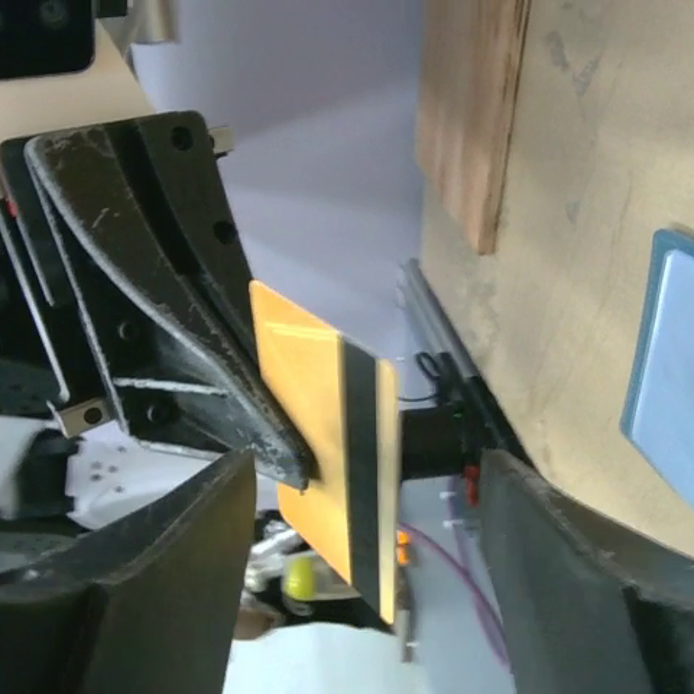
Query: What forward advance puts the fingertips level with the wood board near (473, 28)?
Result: roughly 39.2 centimeters
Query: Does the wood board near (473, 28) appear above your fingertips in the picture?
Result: yes
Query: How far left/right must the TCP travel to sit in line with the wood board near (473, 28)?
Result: 7.2 centimeters to the right
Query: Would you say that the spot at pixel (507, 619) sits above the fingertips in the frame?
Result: no
